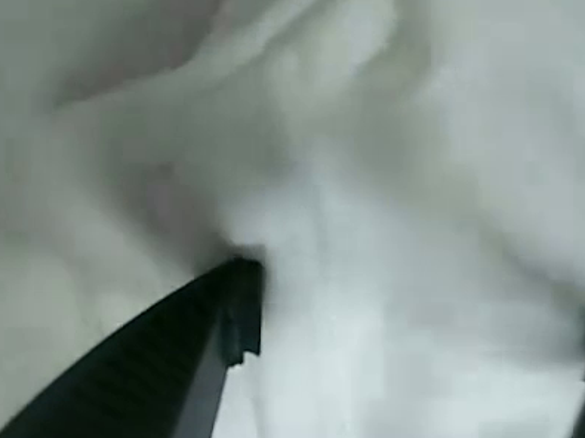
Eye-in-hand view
Estimate the true distance between the surface at (62, 367) and the surface at (102, 397). Give it in centimeters. Roughly is fine. Don't use digits. -> Four centimetres
Estimate the true distance between the surface at (307, 339) and the surface at (256, 225). Give it in centimeters. Roughly is fine. Don't use digits. -> Three centimetres
Estimate the true distance between the surface at (422, 105) and the surface at (517, 188). Give it in centimeters. Roughly is fine. Don't use digits. -> Two centimetres
Okay, the surface at (62, 367) versus the surface at (517, 188): which one's closer to the camera? -> The surface at (517, 188)
depth of the surface at (418, 157)
Give it in centimeters. Roughly is fine. Don't use digits. -> Ten centimetres
is the surface at (307, 339) further away than 17 centimetres from cam
Return a boolean. -> False
Could you estimate how far the surface at (102, 397) is from the camera (centimeters)? Roughly is fine. Don't use digits. -> Nine centimetres
Give me the range from the camera to the surface at (422, 105). Give it in centimeters. Roughly is fine. Don't use digits. -> Ten centimetres
